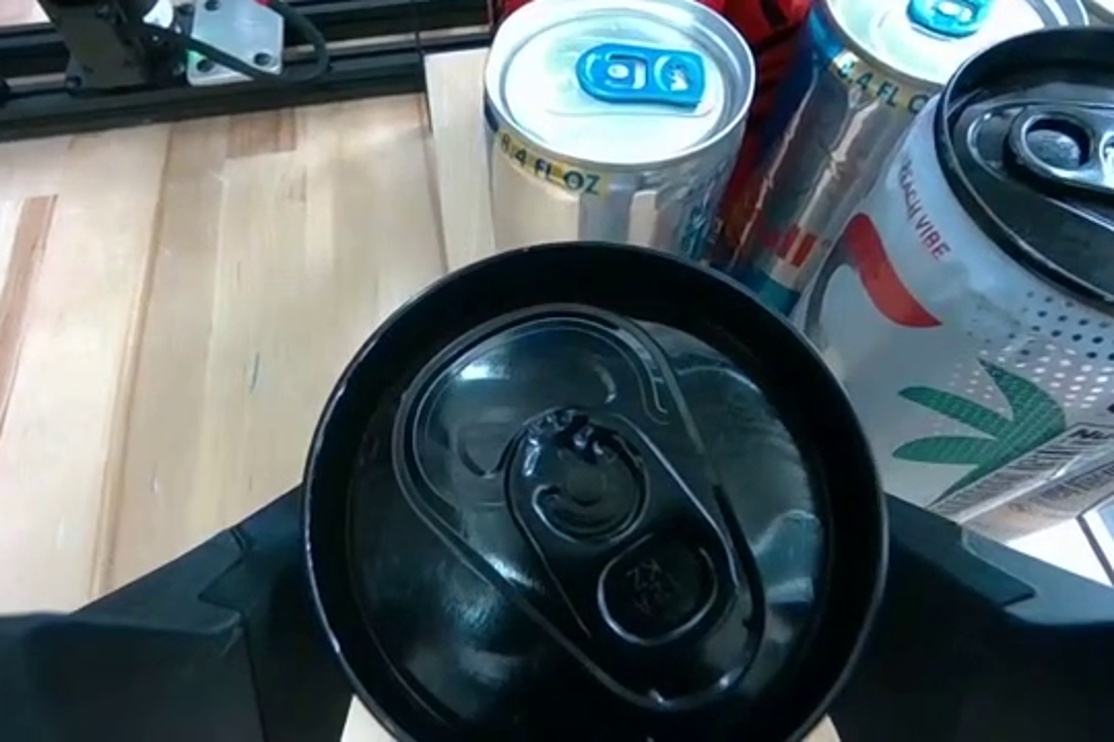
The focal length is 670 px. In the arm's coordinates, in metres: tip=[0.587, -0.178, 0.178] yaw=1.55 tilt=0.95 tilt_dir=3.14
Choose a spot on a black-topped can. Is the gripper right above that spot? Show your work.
Black-topped can: pixel (595, 491)
Spot straight below the gripper: (588, 477)
Gap right in the image ≈ -0.002 m
Gap up in the image ≈ -0.015 m
Image right, in the arm's axes = (cos(yaw), sin(yaw)) = (cos(1.55), sin(1.55)) = (0.021, 1.000)
Image up, in the arm's axes = (-sin(yaw), cos(yaw)) = (-1.000, 0.021)
Move = gap right × image right + gap up × image up = -0.002 × (0.021, 1.000) + (-0.015) × (-1.000, 0.021) = (0.015, -0.002) m
Goal = tip + move = (0.587, -0.178) + (0.015, -0.002) = (0.602, -0.180) m
Length of the move = √(0.015² + (-0.002)²) = 0.015 m
Lined up (within 0.02 m)? 0.015 < 0.02, so yes
